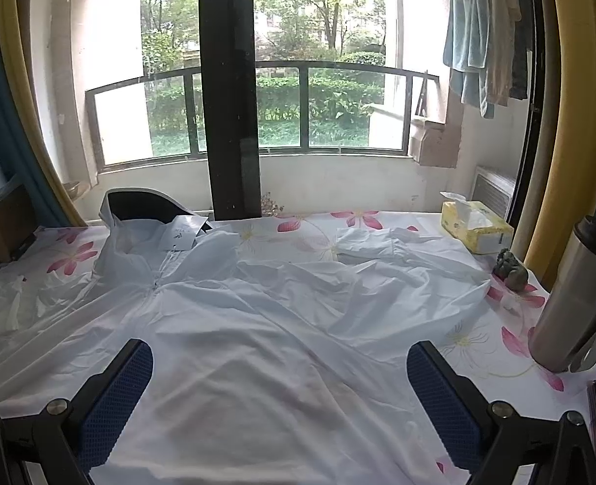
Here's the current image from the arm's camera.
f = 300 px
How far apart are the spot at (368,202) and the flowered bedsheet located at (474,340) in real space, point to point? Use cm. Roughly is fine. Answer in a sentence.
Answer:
Taking depth into account, the spot at (368,202) and the flowered bedsheet located at (474,340) are 188 cm apart.
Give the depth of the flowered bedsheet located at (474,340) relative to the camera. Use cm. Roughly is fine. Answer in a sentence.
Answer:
Along the camera's viewing axis, the flowered bedsheet located at (474,340) is 29 cm out.
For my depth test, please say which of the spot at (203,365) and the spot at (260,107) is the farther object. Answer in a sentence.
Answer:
Of the spot at (203,365) and the spot at (260,107), the one sitting further away is the spot at (260,107).
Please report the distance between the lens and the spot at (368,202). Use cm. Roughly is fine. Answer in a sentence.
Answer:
The spot at (368,202) sits 210 cm from the camera.
